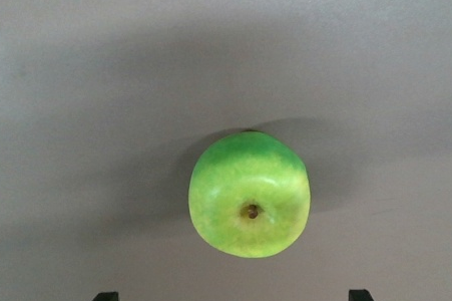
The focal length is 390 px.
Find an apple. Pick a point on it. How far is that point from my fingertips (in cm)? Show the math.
Where the fingertips would meet: pixel (234, 297), depth: about 16.4 cm
Apple: pixel (250, 196), depth: about 23.4 cm
Forward = object depth - fingertip depth = 23.4 - 16.4 = 7.0 cm
Right of the fingertips: about 0.5 cm
Down from the fingertips: about -3.6 cm
Total distance = sqrt(forward^2 + right^2 + down^2) = sqrt(7.0^2 + 0.5^2 + (-3.6)^2) = 7.9 cm
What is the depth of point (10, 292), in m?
0.335
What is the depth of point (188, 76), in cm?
27.0
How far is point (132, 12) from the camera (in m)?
0.255
